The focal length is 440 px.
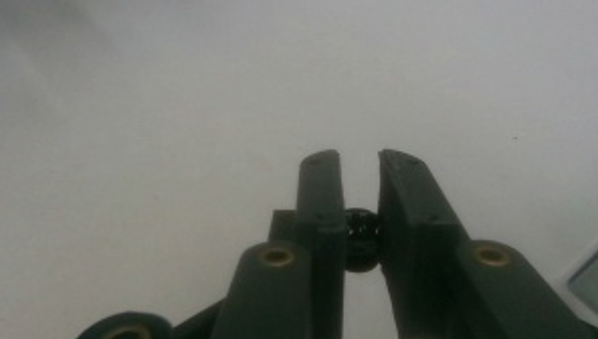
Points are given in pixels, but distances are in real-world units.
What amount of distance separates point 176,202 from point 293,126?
0.212 feet

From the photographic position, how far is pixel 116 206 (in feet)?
0.627

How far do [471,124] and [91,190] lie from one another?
0.176 m

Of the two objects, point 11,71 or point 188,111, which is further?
point 11,71

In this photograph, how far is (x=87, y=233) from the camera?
7.26 inches

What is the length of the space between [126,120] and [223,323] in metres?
0.187

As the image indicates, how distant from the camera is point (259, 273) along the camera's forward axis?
0.067m

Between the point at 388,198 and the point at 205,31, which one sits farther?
the point at 205,31

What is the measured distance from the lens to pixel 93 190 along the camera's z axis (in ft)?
0.645

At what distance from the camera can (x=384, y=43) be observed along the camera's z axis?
0.803 ft

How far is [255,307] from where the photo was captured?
0.060 meters

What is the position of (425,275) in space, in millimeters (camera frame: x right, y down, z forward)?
(22, 18, 75)

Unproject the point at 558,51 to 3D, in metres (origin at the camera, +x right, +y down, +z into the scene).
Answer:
(0.144, -0.066, 0.234)

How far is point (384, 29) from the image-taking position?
25.3 cm

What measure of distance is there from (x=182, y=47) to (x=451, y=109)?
153mm

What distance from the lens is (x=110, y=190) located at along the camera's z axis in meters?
0.196

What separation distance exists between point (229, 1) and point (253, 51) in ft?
0.180

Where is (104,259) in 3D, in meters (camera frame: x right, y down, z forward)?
(-0.076, 0.035, 0.176)

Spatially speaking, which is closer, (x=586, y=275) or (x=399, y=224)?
(x=399, y=224)

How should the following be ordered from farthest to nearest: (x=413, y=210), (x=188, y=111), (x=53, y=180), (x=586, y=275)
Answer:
1. (x=188, y=111)
2. (x=53, y=180)
3. (x=586, y=275)
4. (x=413, y=210)

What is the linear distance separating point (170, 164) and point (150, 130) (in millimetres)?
25

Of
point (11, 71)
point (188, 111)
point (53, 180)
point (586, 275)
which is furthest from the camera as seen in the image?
point (11, 71)

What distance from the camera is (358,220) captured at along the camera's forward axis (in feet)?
0.318
